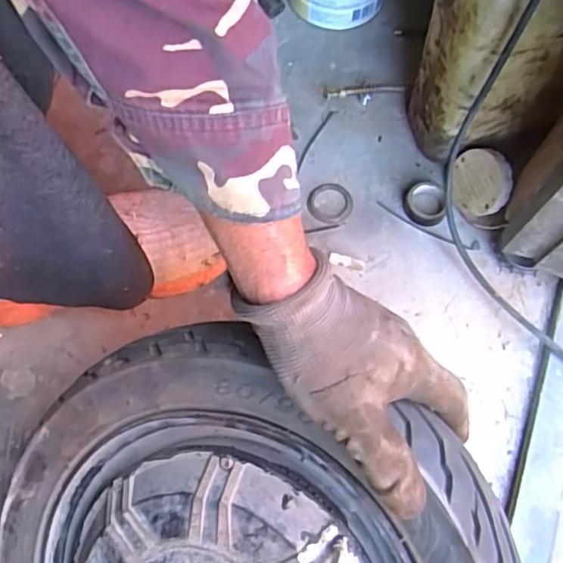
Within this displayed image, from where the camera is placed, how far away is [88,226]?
1.274 feet

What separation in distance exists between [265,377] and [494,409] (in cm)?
30.6

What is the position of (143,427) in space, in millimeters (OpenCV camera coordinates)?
(-91, 96, 376)

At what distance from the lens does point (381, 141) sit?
2.150 feet

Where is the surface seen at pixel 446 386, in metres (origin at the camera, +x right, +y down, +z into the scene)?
(0.097, 0.062, 0.335)

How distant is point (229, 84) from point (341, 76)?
1.555ft

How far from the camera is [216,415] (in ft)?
1.161

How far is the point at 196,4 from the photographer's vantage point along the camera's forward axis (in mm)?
233

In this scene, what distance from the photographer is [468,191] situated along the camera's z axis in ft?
1.980

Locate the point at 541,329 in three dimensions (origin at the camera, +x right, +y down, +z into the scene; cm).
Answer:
(25.7, 4.8, 56.4)

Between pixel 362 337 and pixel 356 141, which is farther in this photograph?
pixel 356 141

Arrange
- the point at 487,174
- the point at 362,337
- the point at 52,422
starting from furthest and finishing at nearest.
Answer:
1. the point at 487,174
2. the point at 52,422
3. the point at 362,337

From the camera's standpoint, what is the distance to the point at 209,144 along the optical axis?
265 millimetres

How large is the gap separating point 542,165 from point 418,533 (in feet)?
1.123

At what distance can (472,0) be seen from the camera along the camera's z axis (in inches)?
17.91

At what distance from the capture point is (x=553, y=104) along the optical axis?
55.9 cm

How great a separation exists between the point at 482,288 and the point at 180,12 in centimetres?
45.0

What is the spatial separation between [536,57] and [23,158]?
424mm

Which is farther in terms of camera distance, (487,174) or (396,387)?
(487,174)

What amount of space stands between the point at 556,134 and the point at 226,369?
1.140 feet

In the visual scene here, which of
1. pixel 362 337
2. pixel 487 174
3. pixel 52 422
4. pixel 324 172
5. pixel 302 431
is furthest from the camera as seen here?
pixel 324 172

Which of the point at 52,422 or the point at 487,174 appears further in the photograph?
the point at 487,174

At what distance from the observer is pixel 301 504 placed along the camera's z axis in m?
0.335
